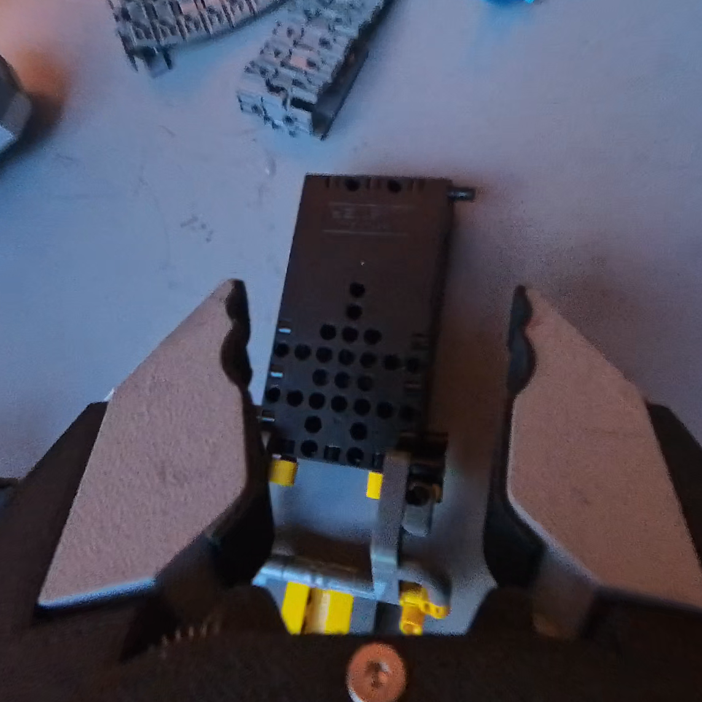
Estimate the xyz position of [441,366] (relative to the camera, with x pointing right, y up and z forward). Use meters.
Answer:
(0.036, -0.006, 0.187)

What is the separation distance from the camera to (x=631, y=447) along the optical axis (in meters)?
0.078

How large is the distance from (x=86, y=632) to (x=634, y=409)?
8.7 centimetres

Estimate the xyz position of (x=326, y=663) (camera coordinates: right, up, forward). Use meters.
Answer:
(-0.002, -0.032, 0.052)

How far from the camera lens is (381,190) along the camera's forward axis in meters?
0.179

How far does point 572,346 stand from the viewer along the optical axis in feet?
0.331

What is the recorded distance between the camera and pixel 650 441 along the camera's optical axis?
79 mm

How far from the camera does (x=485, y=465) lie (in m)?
0.177

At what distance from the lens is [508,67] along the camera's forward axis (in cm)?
20.1

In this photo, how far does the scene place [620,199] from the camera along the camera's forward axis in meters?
0.181

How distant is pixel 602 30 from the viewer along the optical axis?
19.4cm

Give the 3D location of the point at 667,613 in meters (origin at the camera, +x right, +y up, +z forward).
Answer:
(0.038, -0.031, 0.058)

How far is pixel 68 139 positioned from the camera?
0.827 ft
